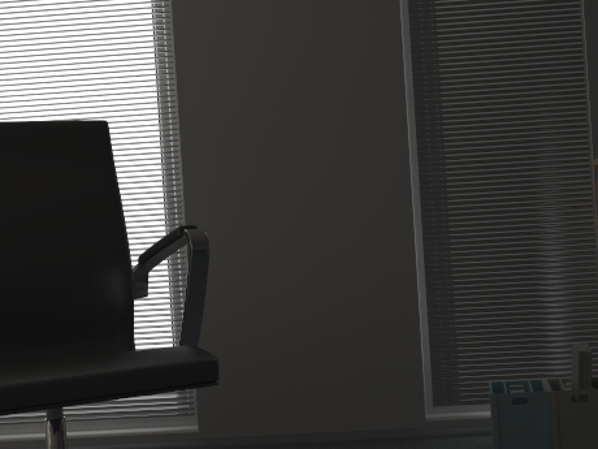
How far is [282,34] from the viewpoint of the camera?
13.2 feet

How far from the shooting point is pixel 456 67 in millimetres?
4010

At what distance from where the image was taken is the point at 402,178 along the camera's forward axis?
3977mm

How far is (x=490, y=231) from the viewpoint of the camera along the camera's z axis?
4.00 m

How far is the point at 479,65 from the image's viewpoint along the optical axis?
3999 mm

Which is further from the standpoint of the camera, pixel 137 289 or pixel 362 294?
pixel 362 294

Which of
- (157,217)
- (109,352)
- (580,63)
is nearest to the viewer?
(109,352)

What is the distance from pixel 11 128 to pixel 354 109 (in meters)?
1.60

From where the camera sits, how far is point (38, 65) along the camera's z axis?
422cm

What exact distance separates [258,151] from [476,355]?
1.05 meters

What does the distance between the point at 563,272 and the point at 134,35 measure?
5.84 ft

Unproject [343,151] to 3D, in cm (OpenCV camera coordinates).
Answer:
(16, -25, 400)

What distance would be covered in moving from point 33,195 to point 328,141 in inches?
62.3

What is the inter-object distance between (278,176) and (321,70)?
0.40 meters

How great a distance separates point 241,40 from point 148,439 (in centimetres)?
144

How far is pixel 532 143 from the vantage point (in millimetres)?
3982

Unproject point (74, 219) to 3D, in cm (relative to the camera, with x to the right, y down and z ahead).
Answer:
(-50, -1, 262)

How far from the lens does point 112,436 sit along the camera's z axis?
414 centimetres

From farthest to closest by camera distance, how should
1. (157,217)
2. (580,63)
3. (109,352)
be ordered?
1. (157,217)
2. (580,63)
3. (109,352)

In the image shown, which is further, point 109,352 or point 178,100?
point 178,100

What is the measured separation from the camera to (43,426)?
14.2ft

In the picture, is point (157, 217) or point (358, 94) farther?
point (157, 217)

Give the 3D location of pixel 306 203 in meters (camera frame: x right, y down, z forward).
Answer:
(0.03, -0.07, 4.03)
